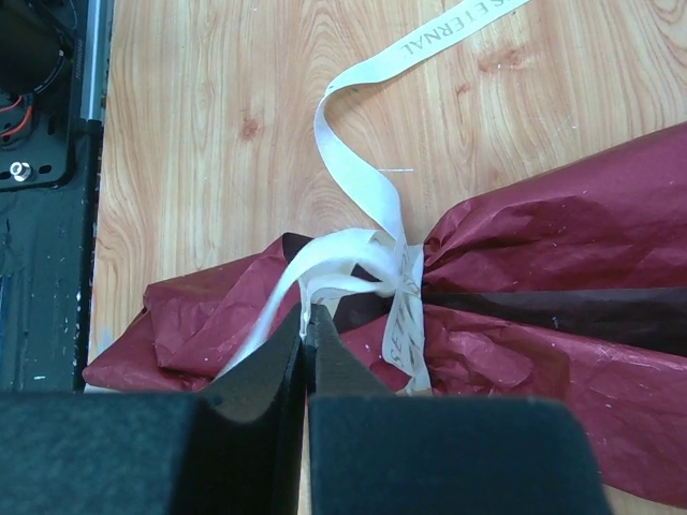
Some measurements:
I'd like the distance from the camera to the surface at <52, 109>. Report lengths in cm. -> 33.5
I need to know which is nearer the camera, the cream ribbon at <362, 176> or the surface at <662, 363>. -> surface at <662, 363>
